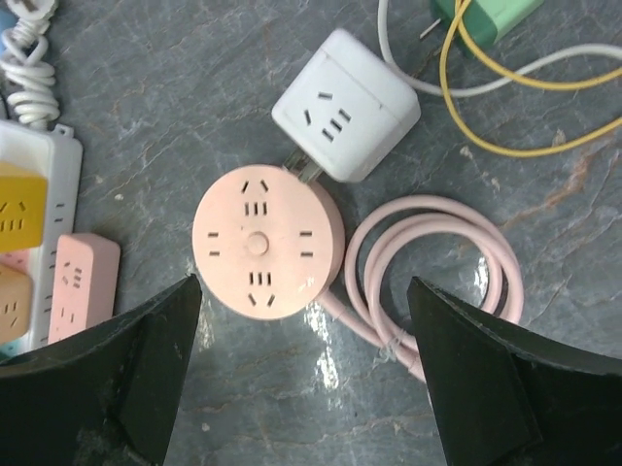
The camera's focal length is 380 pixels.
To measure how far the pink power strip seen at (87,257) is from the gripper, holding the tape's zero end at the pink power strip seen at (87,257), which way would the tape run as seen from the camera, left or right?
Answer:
right
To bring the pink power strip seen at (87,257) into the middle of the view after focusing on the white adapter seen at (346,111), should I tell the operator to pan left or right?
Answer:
left
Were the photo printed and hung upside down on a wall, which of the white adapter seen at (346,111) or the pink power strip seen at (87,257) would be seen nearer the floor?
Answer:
the white adapter
